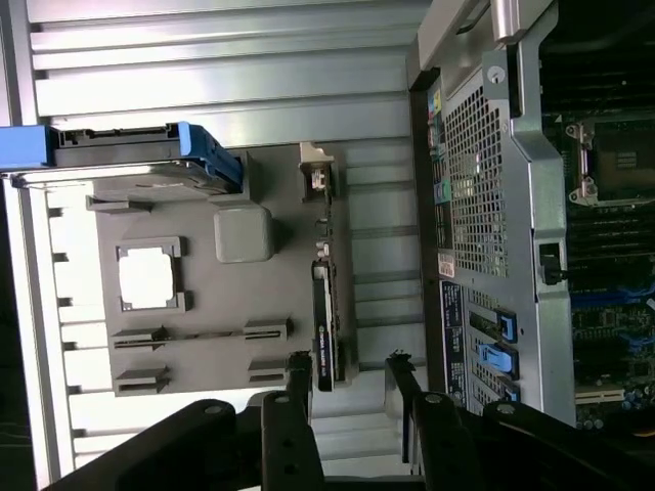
Say how far the point at (444,323) is from the holder at (268,330).
148 millimeters
The gpu at (324,327) — depth?
276 millimeters
From where the camera is, is the processor chip at (145,276) the more distant one compared to the computer case at (481,184)?
yes
Please estimate how far the table at (205,82) lies from the processor chip at (145,276).
173 millimeters
Which is the more faraway one, the table at (205,82) or the hard drive at (133,153)?
the table
I'd like the distance from the camera to the motherboard at (609,297).
341 millimeters
Does the gap between the lens and the point at (452,31) exceed 100 millimeters?
yes
What distance separates the holder at (268,330) from the camera?
325 millimeters
